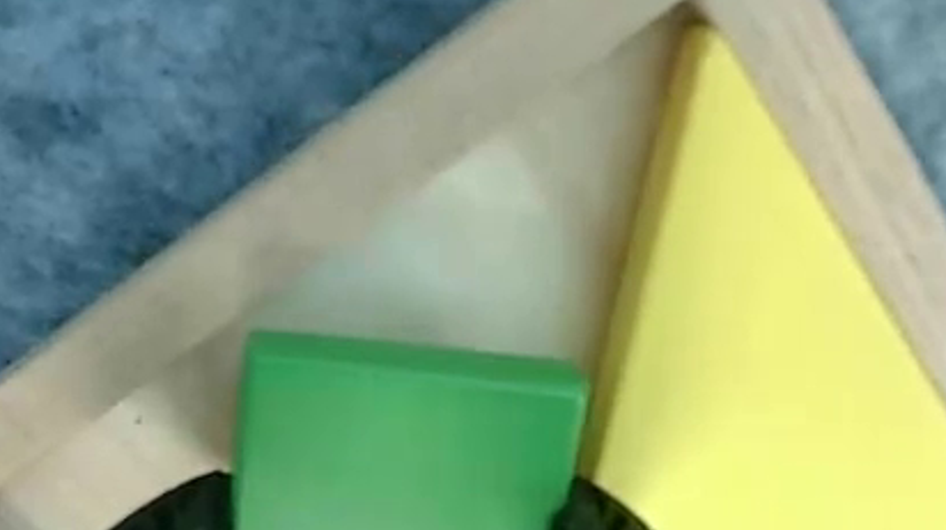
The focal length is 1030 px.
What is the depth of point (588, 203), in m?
0.114
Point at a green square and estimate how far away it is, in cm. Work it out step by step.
Position in the image: (398, 499)
Endpoints: (233, 487), (555, 517)
Span in the image = sqrt((555 - 233)^2 + (517 - 487)^2) = 323 px
Physical span ≈ 3.4 cm
Depth = focal length * physical span / span in the image = 1030 * 3.4 / 323 = 10.8 cm
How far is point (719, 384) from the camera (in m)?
0.115
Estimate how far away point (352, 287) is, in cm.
11.9
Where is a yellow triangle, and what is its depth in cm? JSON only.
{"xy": [811, 430], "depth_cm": 11.7}
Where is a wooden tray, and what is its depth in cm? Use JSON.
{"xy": [352, 177], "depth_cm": 10.9}
